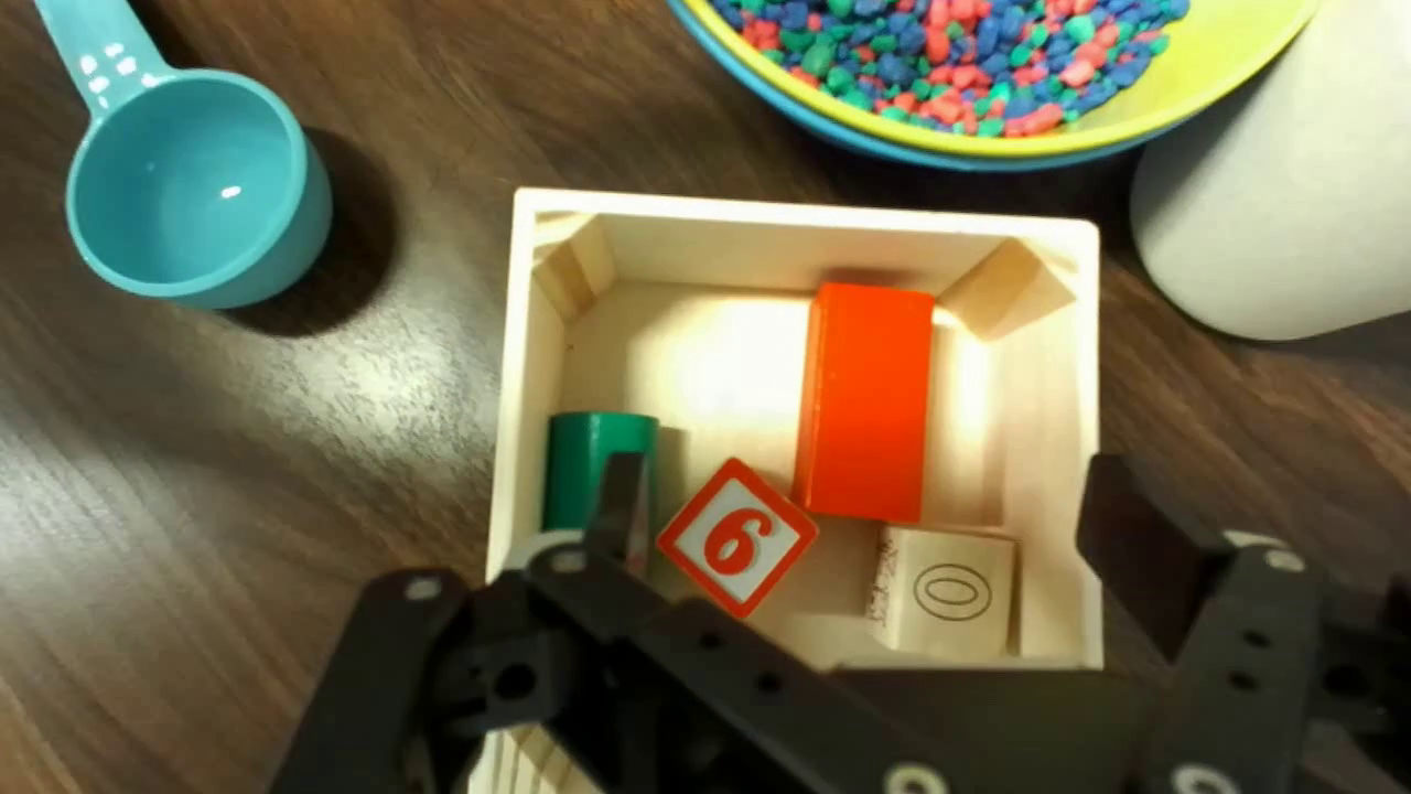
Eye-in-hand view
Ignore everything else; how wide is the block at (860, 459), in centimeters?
3

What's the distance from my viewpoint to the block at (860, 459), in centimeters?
21

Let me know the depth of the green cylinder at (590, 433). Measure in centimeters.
20

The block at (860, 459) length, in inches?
2

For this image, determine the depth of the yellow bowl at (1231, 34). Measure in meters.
0.19

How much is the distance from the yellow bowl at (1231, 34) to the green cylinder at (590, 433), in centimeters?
18

